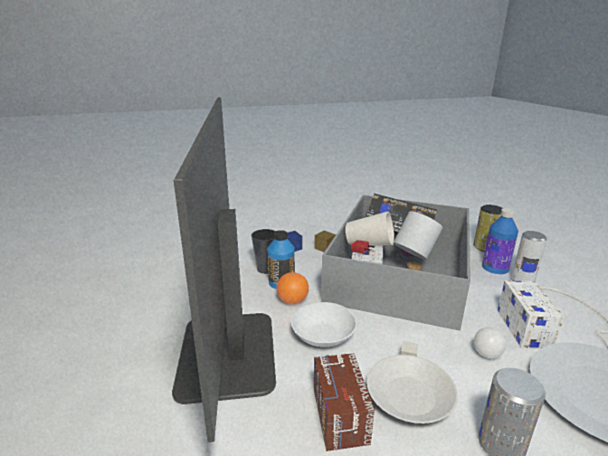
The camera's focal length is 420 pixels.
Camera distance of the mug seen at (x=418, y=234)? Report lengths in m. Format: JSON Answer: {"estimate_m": 0.948}
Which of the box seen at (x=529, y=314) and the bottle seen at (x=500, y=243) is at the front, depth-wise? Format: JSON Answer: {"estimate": "box"}
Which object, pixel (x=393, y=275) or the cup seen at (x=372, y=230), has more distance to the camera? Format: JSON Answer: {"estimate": "cup seen at (x=372, y=230)"}
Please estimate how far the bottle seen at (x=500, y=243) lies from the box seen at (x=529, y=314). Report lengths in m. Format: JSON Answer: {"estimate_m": 0.286}
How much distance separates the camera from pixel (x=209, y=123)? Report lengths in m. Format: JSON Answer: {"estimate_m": 0.599}
